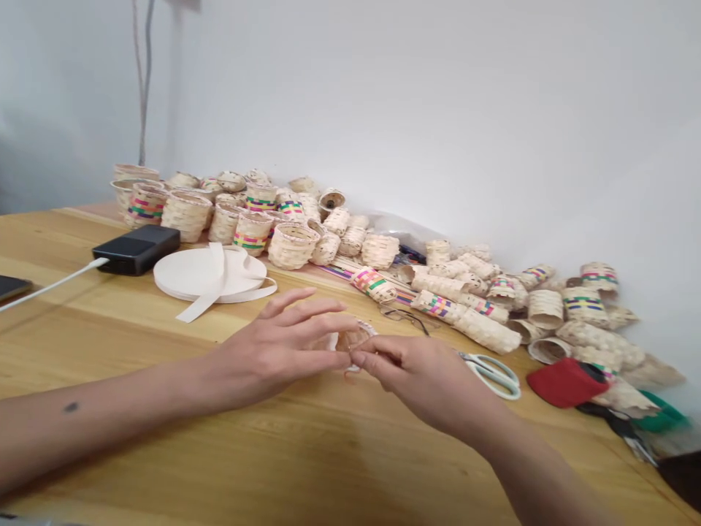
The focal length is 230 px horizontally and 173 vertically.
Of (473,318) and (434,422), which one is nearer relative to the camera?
(434,422)

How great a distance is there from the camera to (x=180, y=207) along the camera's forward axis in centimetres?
41.3

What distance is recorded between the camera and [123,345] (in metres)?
0.25

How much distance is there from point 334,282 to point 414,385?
0.35 meters

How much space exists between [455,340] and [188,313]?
45.4 cm

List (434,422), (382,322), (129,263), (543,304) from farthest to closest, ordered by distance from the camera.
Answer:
(543,304) → (382,322) → (129,263) → (434,422)

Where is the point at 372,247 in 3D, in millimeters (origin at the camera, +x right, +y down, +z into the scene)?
(53, -51, 574)

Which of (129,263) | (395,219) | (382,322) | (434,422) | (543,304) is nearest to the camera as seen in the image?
(434,422)

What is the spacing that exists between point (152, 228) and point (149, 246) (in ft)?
0.26

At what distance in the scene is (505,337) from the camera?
0.43 m

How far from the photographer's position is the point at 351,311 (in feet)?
1.40

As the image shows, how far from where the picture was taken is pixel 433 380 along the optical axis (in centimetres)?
16.2

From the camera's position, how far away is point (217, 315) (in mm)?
317

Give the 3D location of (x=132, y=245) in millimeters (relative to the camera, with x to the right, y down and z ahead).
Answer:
(-324, -35, 342)

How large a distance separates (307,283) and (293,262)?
2.58 inches

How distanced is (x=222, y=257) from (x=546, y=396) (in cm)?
62.3

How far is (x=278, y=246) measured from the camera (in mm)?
448

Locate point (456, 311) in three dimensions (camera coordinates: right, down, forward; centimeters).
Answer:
(21.5, 13.0, 46.8)

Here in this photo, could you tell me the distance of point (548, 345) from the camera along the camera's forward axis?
0.54 meters

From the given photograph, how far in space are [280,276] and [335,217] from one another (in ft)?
0.88

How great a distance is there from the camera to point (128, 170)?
0.48m

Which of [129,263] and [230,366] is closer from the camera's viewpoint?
[230,366]
